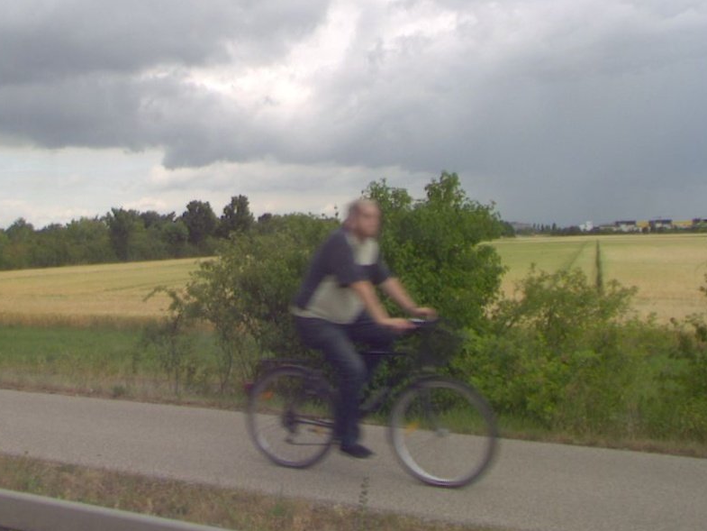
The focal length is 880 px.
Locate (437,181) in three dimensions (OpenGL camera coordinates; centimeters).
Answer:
(90, 92, -1044)

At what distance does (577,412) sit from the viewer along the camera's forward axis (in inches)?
355

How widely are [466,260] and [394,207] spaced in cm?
93

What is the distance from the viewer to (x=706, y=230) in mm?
9122

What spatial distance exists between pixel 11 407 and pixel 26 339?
16402 mm

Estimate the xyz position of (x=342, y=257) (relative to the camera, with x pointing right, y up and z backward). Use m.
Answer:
(-0.10, 0.05, -6.24)

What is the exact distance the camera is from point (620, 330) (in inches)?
372

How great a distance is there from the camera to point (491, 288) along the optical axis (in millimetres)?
9997

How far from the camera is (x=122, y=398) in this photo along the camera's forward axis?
917 cm

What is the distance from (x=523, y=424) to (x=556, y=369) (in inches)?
23.5

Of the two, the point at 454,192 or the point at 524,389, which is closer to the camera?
the point at 524,389

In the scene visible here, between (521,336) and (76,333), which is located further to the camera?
(76,333)

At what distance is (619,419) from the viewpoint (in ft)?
29.6

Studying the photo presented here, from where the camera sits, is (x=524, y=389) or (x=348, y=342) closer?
(x=348, y=342)

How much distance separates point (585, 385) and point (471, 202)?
209 centimetres

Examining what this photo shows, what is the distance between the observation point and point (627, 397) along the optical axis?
9.20m

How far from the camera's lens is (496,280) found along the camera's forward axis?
971cm

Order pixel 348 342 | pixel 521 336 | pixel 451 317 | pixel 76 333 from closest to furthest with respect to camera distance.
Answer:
pixel 348 342, pixel 451 317, pixel 521 336, pixel 76 333

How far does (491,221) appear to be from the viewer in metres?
10.0

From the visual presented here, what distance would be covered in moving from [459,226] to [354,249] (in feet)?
11.4

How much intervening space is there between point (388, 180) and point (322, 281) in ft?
13.4

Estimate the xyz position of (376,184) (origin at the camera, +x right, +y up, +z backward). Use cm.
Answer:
(22, 84, -976)

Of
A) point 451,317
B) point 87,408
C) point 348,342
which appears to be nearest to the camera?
point 348,342
